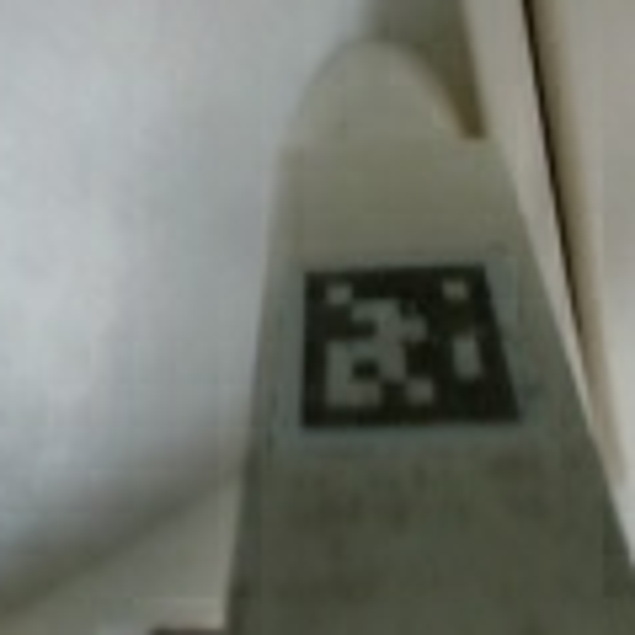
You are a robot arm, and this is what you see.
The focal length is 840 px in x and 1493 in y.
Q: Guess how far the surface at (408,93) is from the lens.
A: 12.8 cm
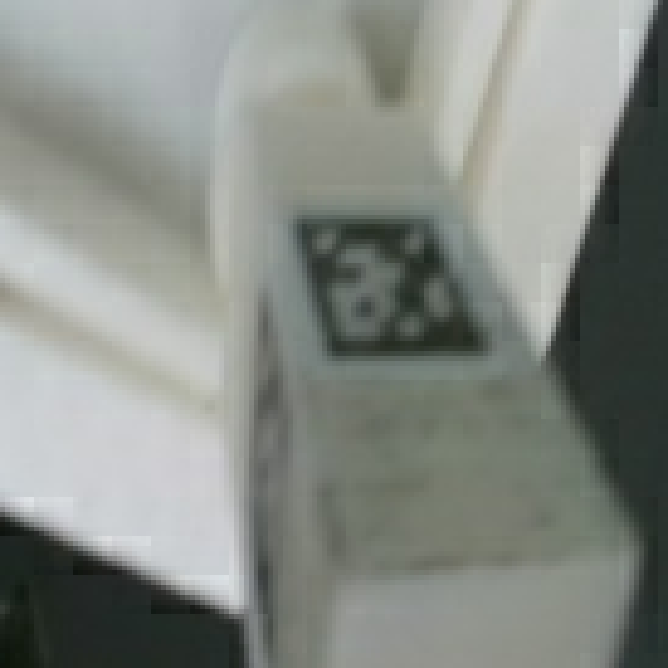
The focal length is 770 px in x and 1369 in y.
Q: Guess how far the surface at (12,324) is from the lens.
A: 13.7 cm
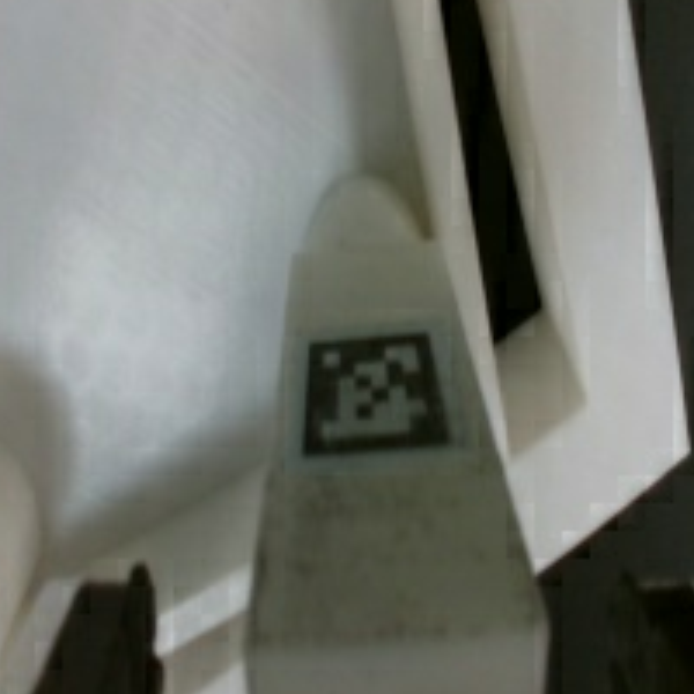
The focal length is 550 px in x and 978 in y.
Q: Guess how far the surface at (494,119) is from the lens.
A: 13.0 cm
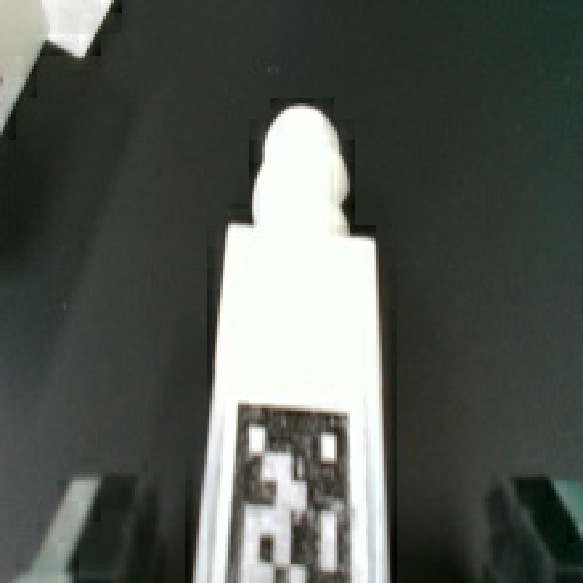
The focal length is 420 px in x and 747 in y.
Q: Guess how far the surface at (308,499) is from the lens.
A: 6.7 cm
